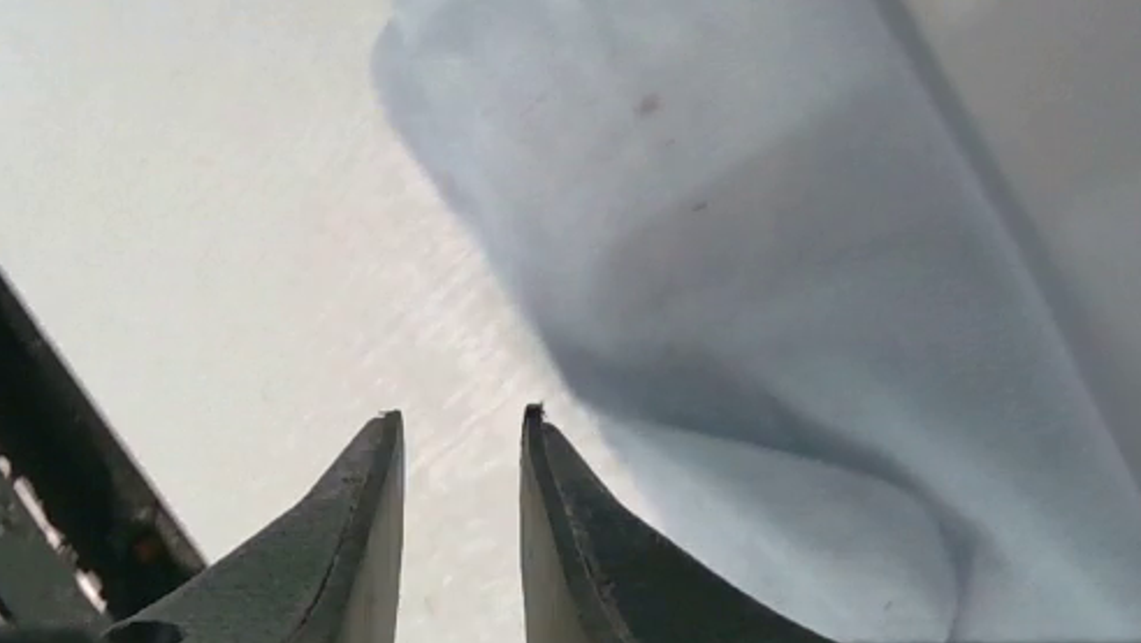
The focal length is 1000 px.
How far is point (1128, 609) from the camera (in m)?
0.132
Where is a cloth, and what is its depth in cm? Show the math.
Position in the image: (669, 114)
Edge pixels: (580, 397), (985, 175)
Span in the image = √((985 − 580)² + (397 − 175)²) = 462 px
Real span ≈ 6.8 cm
Distance = focal length × real span ÷ span in the image = 1000 × 6.8 ÷ 462 = 14.7 cm
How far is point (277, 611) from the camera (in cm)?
7.8
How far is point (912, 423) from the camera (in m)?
0.139
